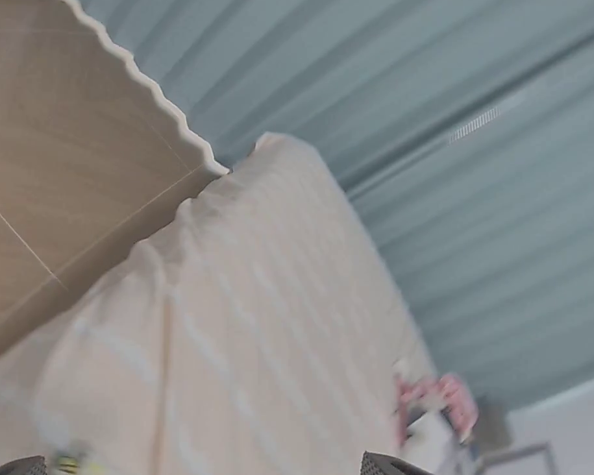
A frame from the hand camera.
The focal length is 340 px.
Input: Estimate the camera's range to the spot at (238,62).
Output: The spot at (238,62) lies at roughly 135.2 cm from the camera.
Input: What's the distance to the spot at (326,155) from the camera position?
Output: From the lens, the spot at (326,155) is about 146.3 cm away.
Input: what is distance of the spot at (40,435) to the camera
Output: Along the camera's viewing axis, the spot at (40,435) is 12.3 cm out.
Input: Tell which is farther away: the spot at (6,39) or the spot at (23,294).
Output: Between the spot at (23,294) and the spot at (6,39), the one that lies farther from the camera is the spot at (6,39).
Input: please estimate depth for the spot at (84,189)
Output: The spot at (84,189) appears at a camera distance of 76.6 cm.
